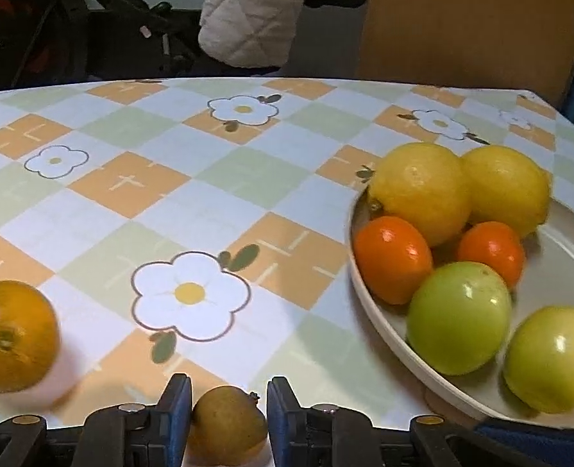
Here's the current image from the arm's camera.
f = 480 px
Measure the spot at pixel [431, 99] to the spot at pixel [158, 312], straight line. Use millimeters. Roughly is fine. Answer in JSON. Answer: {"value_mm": 375}
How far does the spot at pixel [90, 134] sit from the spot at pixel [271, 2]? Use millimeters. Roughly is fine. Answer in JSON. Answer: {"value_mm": 503}
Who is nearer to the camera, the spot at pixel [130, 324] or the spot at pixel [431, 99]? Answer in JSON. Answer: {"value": "spot at pixel [130, 324]"}
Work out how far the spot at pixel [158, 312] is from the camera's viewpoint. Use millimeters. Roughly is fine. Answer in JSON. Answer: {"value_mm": 209}
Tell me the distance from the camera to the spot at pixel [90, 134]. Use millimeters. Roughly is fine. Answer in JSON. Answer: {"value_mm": 320}
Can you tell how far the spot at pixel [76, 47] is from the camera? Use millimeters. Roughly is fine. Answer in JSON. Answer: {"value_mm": 1010}
